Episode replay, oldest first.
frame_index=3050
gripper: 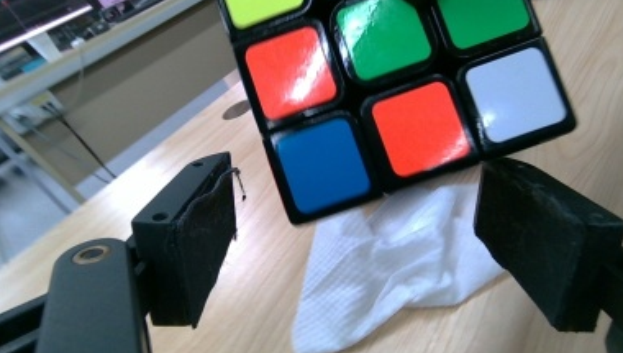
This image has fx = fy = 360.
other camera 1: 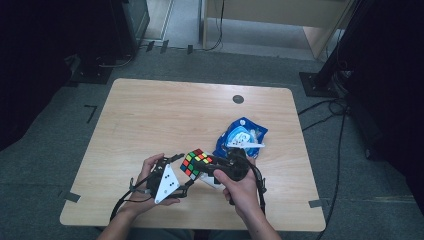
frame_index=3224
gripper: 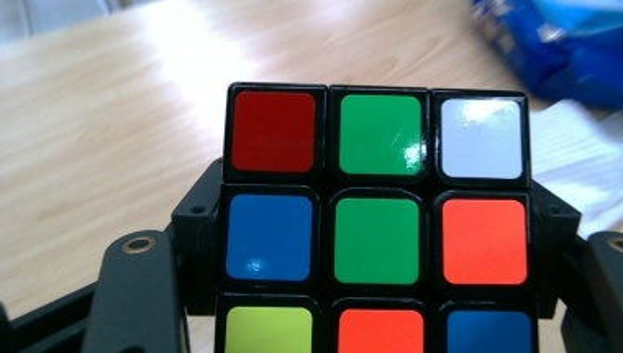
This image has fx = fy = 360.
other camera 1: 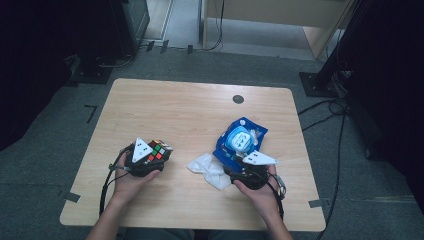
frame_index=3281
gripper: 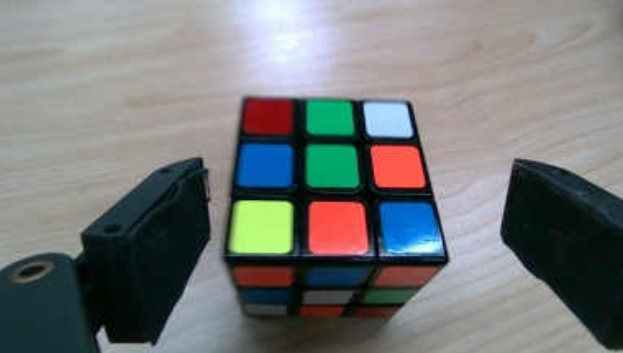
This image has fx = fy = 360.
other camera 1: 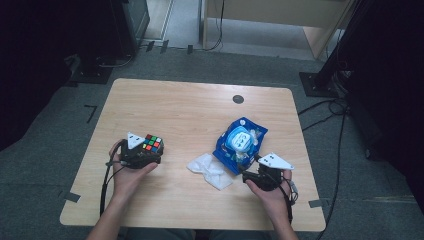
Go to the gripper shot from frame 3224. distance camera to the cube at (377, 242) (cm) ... 7.1
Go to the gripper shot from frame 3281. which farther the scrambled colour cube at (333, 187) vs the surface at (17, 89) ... surface at (17, 89)
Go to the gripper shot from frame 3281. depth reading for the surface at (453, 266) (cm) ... 14.5
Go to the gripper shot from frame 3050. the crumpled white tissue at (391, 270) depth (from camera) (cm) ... 20.8
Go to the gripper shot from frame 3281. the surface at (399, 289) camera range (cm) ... 10.3
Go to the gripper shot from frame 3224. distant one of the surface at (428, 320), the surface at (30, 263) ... surface at (30, 263)
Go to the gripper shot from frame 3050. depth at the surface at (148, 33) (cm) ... 150.2
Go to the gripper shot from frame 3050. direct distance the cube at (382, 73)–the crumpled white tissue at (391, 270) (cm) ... 14.1
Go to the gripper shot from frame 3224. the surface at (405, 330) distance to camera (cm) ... 6.9
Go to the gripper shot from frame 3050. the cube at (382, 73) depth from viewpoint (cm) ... 9.8
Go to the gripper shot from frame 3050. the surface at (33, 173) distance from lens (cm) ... 147.3
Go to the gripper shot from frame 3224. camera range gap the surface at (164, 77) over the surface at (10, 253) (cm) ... 9.6
